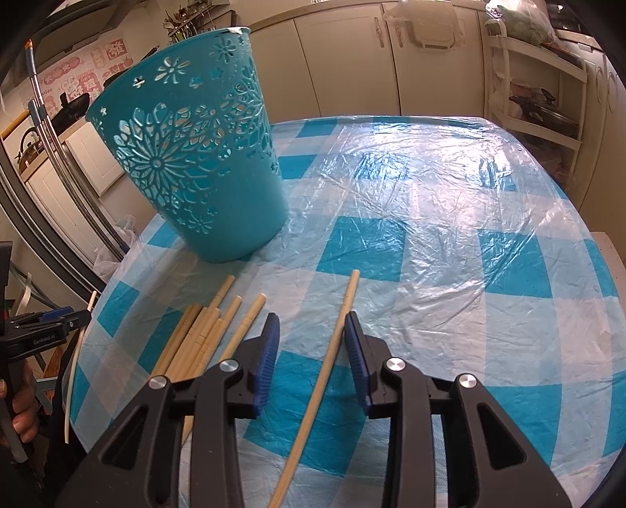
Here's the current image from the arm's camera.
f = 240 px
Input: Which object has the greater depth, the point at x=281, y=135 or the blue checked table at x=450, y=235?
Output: The point at x=281, y=135.
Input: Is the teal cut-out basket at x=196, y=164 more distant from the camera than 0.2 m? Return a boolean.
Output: False
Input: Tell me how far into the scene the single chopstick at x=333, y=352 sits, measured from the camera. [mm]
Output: 123 mm.
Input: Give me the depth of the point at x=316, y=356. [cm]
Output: 12.3 cm.
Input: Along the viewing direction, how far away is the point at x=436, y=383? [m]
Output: 0.072 m.
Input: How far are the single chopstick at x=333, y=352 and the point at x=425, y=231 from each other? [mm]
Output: 106 mm.
